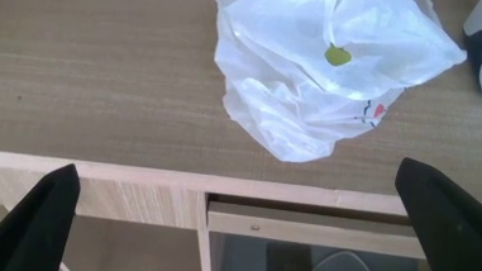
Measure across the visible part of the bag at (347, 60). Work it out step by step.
Real size ≈ 19.1 cm
Edges: (215, 60), (463, 60)
Size in the image = 463 − 215 = 248 px
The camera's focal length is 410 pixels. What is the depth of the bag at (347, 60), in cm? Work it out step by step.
Distance = focal length × real size ÷ size in the image = 410 × 19.1 ÷ 248 = 31.6 cm
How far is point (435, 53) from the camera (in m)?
0.293
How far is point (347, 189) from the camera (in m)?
0.347
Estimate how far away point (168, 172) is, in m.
0.364
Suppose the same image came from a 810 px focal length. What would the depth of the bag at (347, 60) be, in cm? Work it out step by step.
Distance = focal length × real size ÷ size in the image = 810 × 19.1 ÷ 248 = 62.4 cm
